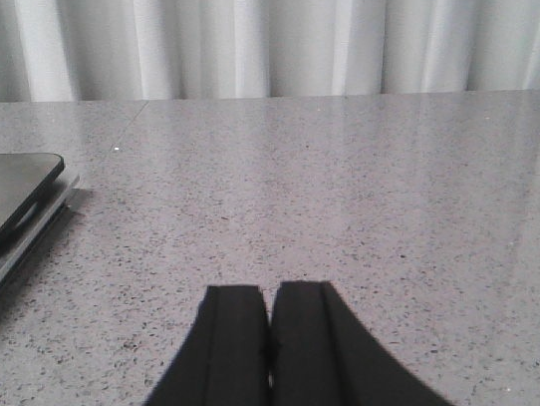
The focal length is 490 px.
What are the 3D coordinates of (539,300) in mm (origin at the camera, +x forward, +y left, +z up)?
(272, -145, -52)

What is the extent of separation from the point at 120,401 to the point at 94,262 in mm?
116

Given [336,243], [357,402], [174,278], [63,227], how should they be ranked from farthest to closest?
[63,227]
[336,243]
[174,278]
[357,402]

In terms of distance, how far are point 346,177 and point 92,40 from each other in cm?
43.8

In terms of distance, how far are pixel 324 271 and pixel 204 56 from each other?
478mm

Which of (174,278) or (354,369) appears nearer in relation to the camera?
(354,369)

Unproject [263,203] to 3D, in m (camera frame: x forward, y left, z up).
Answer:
(0.381, 0.005, -0.001)

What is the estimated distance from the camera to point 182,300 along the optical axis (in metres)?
0.272

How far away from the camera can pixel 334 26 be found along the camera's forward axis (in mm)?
675

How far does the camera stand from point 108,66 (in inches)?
26.79

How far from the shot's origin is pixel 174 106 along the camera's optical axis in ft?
2.122

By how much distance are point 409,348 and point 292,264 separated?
8.9 centimetres

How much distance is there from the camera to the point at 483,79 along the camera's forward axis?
0.714m

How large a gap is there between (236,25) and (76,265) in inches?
17.64

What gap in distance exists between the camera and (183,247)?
1.058 feet

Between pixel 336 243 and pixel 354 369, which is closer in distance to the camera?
pixel 354 369

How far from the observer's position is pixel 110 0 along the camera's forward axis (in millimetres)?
645

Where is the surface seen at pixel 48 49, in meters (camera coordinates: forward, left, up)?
(0.645, 0.295, 0.204)

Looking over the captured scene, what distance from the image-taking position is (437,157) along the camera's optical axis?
0.468 metres

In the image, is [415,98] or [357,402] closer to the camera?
[357,402]

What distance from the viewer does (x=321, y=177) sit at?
1.400ft

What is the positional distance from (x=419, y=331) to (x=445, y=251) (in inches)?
3.28

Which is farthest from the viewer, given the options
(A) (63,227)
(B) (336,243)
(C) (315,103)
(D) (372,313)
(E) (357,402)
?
(C) (315,103)
